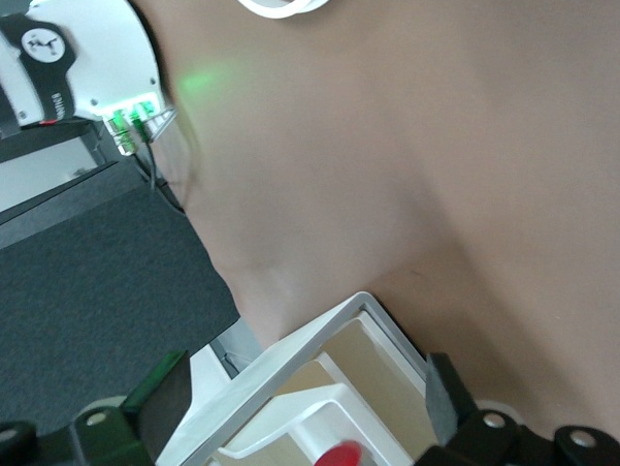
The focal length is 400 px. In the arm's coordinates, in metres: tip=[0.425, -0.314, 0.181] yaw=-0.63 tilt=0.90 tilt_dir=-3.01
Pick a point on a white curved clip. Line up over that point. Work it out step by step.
White curved clip: at (305, 1)
Where the gripper would land: (501, 184)
Offset right in the picture ≈ -0.157 m
Offset up in the picture ≈ 0.101 m
Picture right, in the arm's axes = (cos(yaw), sin(yaw)) = (cos(-0.63), sin(-0.63)) = (0.808, -0.589)
Picture up, in the arm's axes = (-sin(yaw), cos(yaw)) = (0.589, 0.808)
Move = offset right × picture right + offset up × picture up = -0.157 × (0.808, -0.589) + 0.101 × (0.589, 0.808) = (-0.067, 0.174) m
New position = tip + move = (0.425, -0.314) + (-0.067, 0.174) = (0.358, -0.140) m
Length of the move = √((-0.067)² + 0.174²) = 0.186 m
Already lined up (within 0.02 m)? 0.186 ≥ 0.02, so no
